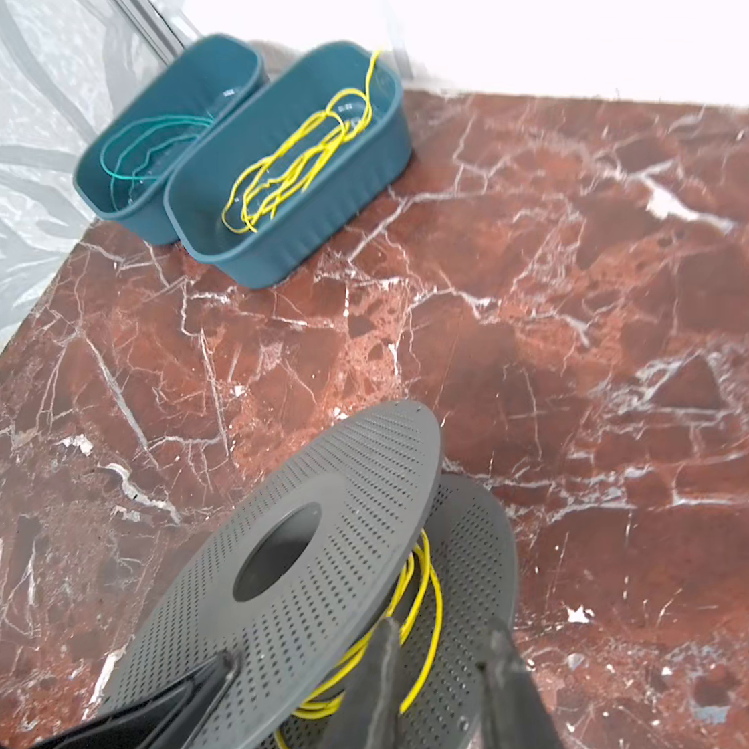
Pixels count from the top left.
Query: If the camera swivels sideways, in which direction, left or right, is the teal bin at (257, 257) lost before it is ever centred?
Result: right
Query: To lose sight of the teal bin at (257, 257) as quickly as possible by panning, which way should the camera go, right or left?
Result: right
